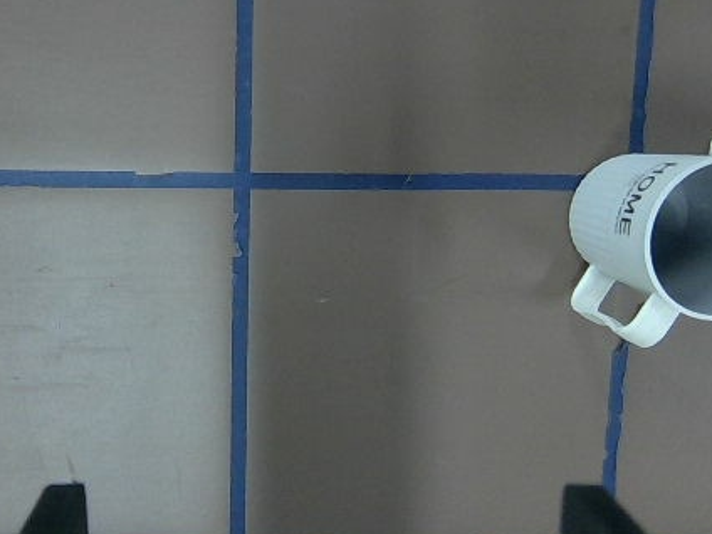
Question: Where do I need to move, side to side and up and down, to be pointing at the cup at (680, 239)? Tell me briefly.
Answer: 24.4 cm to the right and 1.5 cm up, roughly.

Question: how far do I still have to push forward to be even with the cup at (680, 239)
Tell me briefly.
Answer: 31.3 cm or so.

